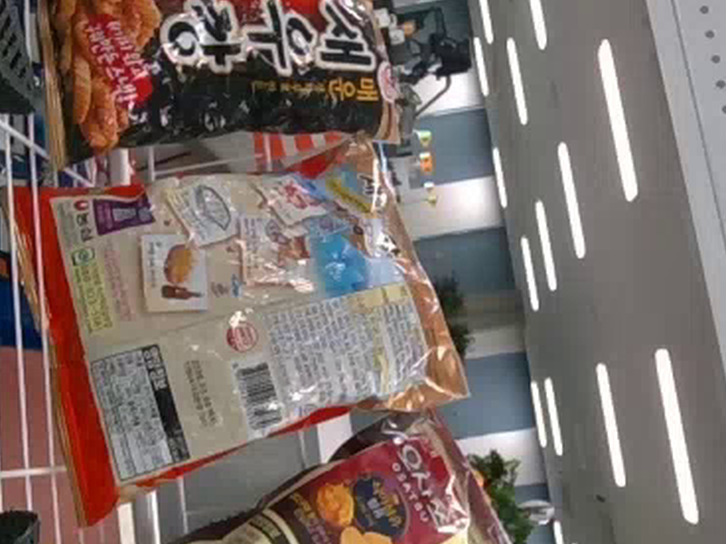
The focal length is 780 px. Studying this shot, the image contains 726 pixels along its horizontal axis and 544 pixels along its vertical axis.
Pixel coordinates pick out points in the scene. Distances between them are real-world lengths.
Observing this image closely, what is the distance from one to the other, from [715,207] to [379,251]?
193 millimetres

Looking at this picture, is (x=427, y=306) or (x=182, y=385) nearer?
(x=182, y=385)

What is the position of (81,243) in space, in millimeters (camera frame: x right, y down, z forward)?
(-141, -14, 388)

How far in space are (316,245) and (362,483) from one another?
0.13 metres

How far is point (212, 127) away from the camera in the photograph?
1.468ft

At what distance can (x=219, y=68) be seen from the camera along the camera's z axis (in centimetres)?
43.9

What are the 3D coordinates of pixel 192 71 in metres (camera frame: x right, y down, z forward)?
(-0.093, -0.110, 0.429)

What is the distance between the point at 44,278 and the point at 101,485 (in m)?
0.11

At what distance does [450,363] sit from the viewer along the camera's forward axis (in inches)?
17.36

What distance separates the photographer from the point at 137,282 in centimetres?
38.5

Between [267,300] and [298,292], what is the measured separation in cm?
1.7

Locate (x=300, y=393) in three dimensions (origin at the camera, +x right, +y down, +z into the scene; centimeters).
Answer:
(-3.1, 6.2, 39.2)

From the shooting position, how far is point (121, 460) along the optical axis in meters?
0.37

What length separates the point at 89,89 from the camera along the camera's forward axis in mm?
408

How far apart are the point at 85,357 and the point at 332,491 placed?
14.4cm

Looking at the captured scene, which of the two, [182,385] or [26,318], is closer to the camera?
[182,385]

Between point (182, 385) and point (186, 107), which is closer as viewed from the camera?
point (182, 385)

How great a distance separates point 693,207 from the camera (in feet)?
1.47

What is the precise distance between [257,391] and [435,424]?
13.6 centimetres

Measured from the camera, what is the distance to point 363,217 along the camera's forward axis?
0.44 meters

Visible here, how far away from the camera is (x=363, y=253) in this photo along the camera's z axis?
0.43 meters
